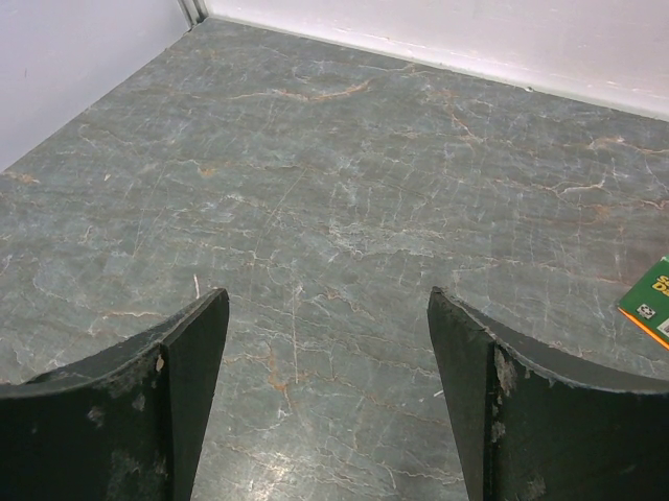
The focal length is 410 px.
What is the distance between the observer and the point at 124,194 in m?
0.450

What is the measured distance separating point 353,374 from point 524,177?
24.0cm

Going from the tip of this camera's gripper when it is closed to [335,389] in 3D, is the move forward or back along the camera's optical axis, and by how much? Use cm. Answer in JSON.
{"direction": "forward", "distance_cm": 14.7}

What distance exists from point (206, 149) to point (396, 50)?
27.6cm

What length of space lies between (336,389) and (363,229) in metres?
0.146

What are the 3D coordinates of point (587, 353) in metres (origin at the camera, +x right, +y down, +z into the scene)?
(0.179, 0.072, 0.283)

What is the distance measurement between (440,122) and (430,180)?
0.085m

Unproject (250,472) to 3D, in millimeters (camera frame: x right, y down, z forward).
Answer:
(-56, 150, 274)

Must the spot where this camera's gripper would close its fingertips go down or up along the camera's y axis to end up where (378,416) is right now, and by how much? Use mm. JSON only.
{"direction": "down", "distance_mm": 96}

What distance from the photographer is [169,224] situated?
1.356 ft

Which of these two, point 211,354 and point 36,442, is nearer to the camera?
point 36,442

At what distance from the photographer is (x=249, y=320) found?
339 mm

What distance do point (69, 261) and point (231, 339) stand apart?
8.15 inches

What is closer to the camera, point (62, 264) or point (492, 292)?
point (492, 292)

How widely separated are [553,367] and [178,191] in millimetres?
427

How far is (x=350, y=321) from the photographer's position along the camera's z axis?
32.4 cm

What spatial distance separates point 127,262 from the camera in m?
0.394

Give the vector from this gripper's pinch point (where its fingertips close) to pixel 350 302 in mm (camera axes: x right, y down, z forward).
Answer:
(17, 23, 184)

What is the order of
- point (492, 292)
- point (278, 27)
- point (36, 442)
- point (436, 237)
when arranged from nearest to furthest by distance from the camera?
1. point (36, 442)
2. point (492, 292)
3. point (436, 237)
4. point (278, 27)

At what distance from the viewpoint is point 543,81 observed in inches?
17.81

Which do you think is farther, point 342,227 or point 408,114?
point 408,114

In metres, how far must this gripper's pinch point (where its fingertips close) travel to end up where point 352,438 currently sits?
0.168

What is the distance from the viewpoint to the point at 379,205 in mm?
386

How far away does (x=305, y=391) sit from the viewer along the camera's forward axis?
29.9 cm

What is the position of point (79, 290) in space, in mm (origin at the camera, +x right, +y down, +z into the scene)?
(-239, 38, 384)

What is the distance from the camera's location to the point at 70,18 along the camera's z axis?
0.569 meters

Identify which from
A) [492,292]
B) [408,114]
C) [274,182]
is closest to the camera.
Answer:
[492,292]
